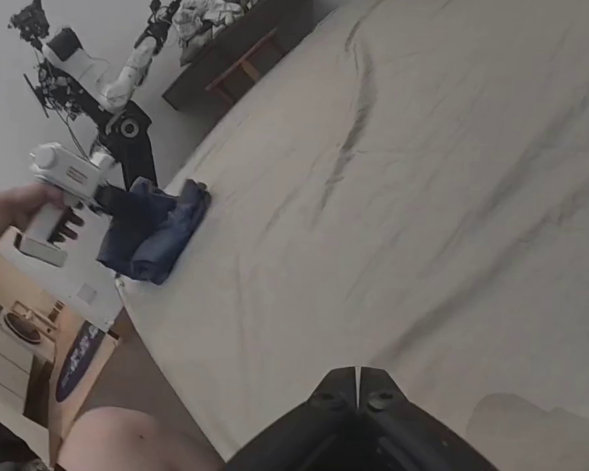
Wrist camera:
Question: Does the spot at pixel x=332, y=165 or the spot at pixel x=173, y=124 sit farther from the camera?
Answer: I'd go with the spot at pixel x=173, y=124.

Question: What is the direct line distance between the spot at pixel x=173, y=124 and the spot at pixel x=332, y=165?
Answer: Estimated: 212.4cm.

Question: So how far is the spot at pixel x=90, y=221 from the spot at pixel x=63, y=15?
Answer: About 128.5cm apart.

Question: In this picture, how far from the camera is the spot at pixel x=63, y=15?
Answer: 182.9cm.

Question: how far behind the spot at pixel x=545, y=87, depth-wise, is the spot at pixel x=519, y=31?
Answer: 8.1cm farther.

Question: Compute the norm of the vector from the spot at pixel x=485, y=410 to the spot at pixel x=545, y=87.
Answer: Approximately 25.7cm.

